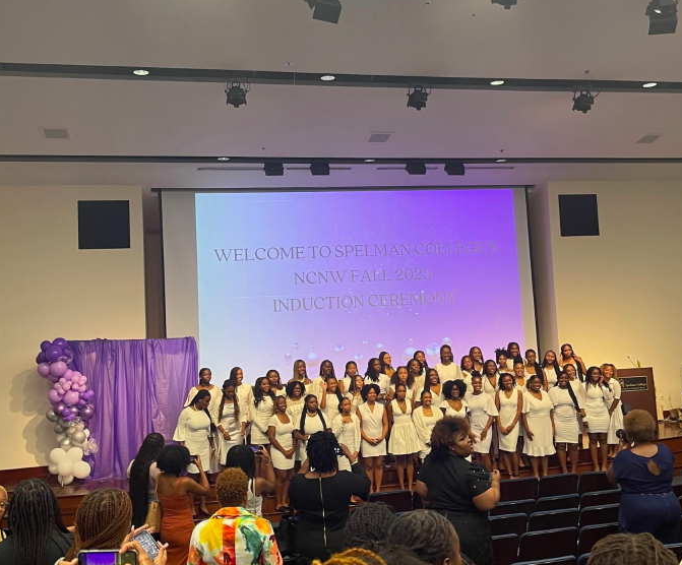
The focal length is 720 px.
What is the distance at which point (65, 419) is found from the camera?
362 inches

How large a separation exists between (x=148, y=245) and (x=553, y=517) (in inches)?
381

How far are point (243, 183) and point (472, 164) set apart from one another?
11.1 feet

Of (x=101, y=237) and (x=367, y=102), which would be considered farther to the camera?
(x=101, y=237)

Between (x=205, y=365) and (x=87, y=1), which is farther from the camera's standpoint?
(x=205, y=365)

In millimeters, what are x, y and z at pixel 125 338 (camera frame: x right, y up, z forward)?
(-3038, -797, 10149)

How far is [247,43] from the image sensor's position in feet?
20.9

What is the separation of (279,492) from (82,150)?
470 cm

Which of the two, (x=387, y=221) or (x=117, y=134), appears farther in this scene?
(x=387, y=221)

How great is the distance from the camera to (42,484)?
2.56 meters

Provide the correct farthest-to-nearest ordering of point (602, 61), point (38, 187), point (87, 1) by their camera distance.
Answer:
point (38, 187) > point (602, 61) > point (87, 1)

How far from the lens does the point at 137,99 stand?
7428 mm

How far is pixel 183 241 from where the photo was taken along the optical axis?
1068 cm

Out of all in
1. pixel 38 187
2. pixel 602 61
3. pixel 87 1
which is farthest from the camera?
pixel 38 187

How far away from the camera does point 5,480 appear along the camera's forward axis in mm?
9558

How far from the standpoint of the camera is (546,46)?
6770 mm

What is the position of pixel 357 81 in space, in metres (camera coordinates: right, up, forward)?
(0.17, 2.05, 7.34)

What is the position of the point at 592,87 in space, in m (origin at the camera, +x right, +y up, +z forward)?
(2.74, 2.12, 7.80)

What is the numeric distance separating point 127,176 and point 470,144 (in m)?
4.69

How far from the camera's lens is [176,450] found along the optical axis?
4358 mm

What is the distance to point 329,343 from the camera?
35.6 ft

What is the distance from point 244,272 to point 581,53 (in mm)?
5806

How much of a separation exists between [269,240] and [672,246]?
269 inches
